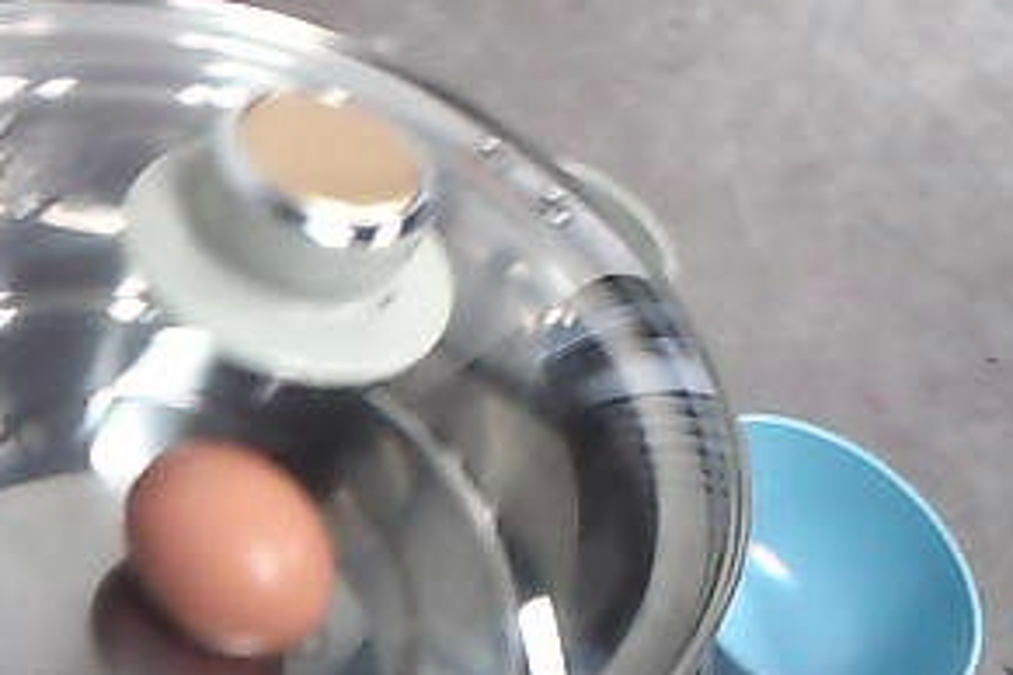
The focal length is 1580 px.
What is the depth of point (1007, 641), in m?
0.595
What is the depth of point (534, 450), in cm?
44.3
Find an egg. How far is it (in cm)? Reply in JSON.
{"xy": [231, 554], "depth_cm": 40.0}
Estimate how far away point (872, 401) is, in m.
0.663
